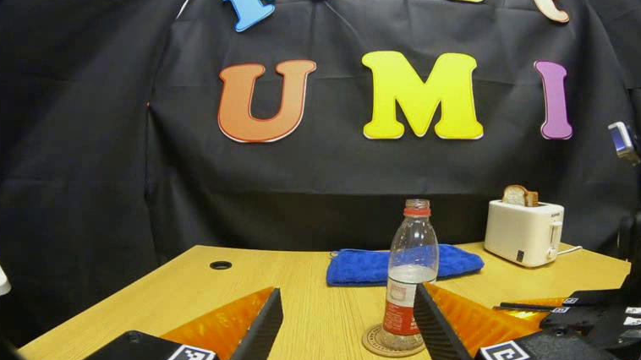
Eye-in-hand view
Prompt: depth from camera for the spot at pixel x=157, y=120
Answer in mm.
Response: 690 mm

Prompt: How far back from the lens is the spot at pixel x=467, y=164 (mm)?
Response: 634 mm

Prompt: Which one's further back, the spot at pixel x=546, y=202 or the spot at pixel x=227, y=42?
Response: the spot at pixel x=227, y=42

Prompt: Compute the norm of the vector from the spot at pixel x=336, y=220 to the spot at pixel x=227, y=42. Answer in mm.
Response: 714 mm

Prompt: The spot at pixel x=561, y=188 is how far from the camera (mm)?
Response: 568 mm

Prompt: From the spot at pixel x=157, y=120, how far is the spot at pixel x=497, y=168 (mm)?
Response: 1004 mm

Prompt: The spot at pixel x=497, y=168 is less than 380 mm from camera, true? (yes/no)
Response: no

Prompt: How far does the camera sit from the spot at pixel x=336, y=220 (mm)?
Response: 683 mm

